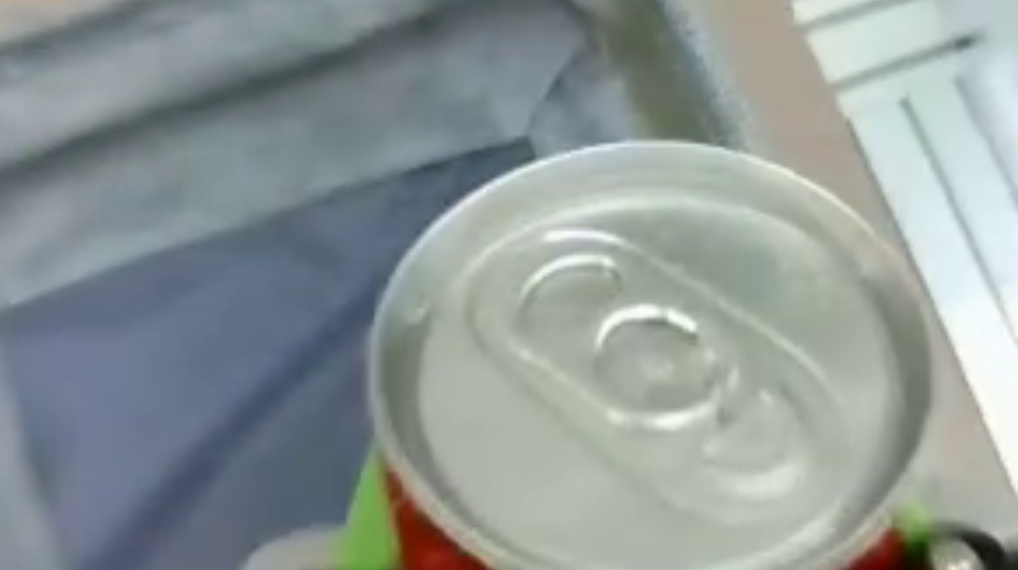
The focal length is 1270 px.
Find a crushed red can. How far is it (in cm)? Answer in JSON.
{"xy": [652, 358], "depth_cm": 11.4}
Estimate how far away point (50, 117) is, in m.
0.295
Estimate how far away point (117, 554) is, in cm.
30.3
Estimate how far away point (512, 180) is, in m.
0.125
